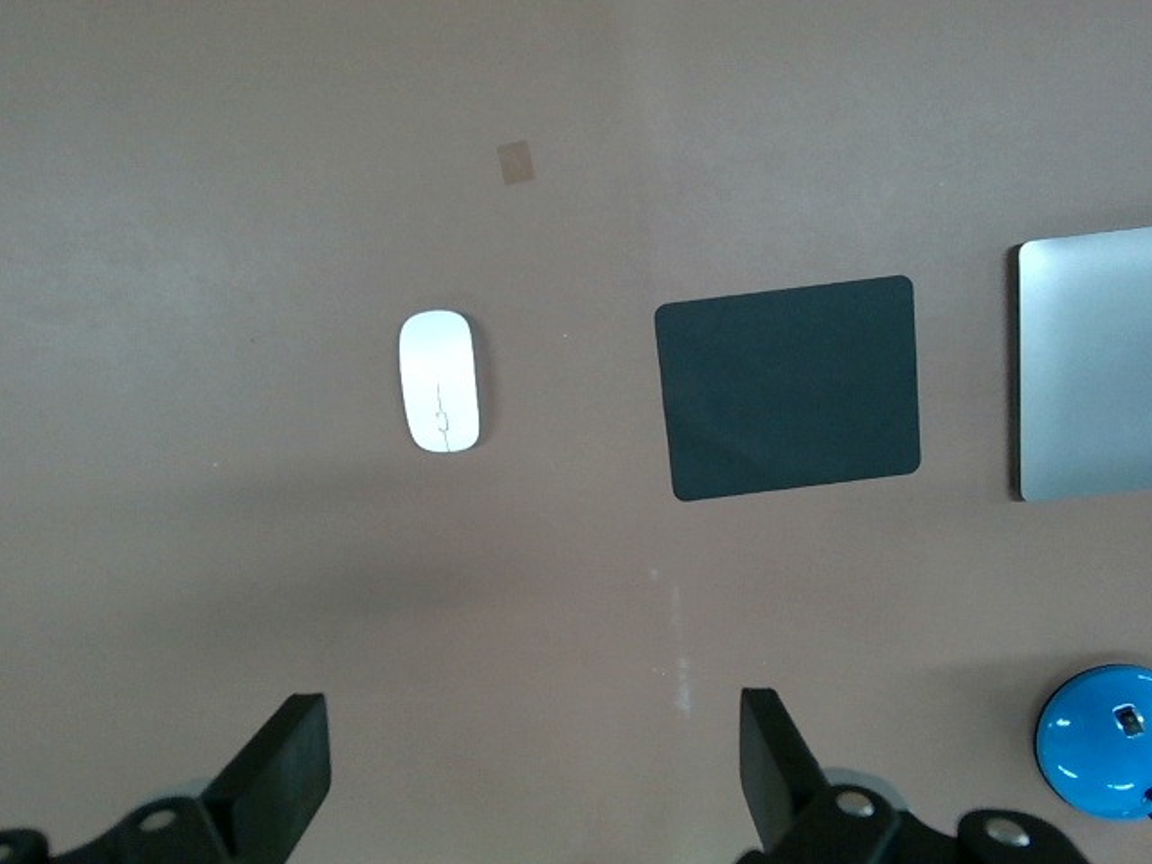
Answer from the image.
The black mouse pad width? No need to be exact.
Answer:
21 centimetres.
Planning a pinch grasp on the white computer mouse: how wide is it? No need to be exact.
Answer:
6 centimetres.
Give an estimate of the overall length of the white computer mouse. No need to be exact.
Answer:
11 centimetres.
